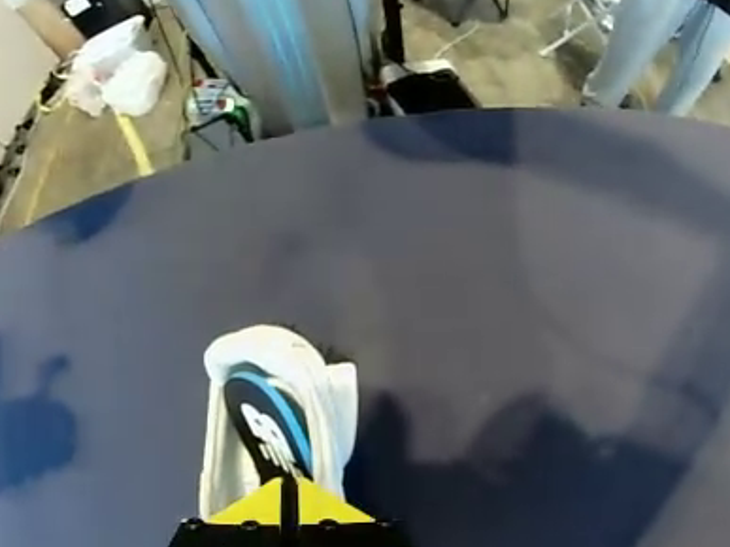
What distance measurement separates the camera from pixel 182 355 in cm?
31.6

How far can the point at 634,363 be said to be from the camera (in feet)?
0.921

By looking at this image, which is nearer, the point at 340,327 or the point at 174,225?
the point at 340,327

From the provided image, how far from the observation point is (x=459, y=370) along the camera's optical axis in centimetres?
29.3

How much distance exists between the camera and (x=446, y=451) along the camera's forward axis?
271 mm

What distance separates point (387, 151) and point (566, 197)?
17.8 cm

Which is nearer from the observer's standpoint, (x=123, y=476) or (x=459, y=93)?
(x=123, y=476)

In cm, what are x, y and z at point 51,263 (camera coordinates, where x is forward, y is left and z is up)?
(37.7, 37.5, 2.6)

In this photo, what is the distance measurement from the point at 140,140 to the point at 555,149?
1707mm

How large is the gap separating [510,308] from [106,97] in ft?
6.761

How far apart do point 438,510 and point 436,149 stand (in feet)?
1.028

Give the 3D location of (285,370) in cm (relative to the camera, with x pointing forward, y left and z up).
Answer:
(19.9, 4.0, -5.0)

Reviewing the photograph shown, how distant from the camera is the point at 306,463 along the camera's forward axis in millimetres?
195

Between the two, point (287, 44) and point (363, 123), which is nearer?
point (363, 123)

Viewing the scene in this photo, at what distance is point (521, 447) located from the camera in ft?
0.873

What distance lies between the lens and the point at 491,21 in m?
1.616

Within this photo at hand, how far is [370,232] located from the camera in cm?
34.4

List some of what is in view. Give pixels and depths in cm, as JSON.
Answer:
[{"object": "shoe", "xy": [323, 404], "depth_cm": 20.9}]
